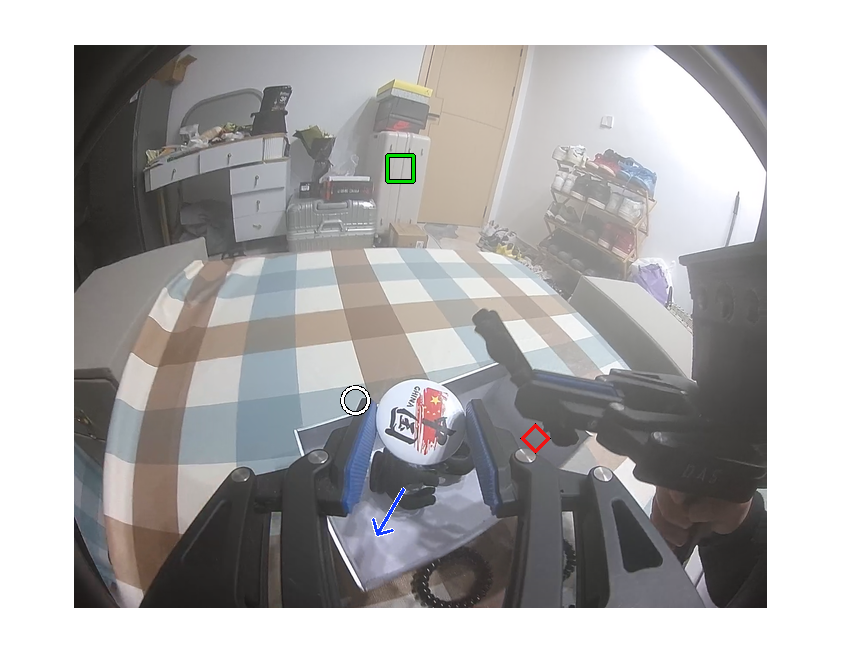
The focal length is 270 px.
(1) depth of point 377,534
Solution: 14.7 centimetres
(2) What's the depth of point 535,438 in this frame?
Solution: 20.1 centimetres
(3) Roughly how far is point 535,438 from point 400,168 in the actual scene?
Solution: 157.3 centimetres
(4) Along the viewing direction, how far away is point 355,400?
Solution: 23.4 centimetres
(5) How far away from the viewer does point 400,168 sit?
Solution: 131.5 centimetres
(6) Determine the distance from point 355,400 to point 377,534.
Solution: 12.1 centimetres
